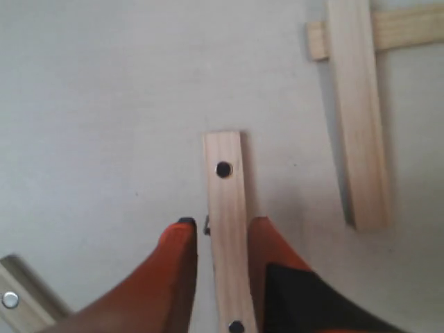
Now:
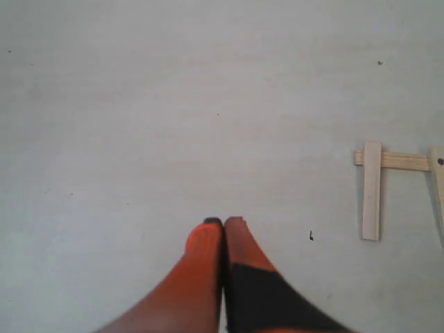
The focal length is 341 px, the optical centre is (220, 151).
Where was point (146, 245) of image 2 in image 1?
out of view
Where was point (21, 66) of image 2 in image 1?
out of view
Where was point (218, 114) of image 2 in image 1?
out of view
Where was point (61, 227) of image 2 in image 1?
out of view
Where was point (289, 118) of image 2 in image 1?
out of view
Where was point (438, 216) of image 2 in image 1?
out of view
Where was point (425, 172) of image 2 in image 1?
out of view
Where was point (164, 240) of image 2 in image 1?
out of view
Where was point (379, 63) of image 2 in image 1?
out of view
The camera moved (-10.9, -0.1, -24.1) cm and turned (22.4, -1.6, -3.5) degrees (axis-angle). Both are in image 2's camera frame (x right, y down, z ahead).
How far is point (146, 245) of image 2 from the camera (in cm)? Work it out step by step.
In image 1: out of view, so can't triangulate
Depth by eye ≈ 37.7 cm
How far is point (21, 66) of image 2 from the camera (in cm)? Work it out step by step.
In image 1: out of view, so can't triangulate
Depth by eye ≈ 45.7 cm
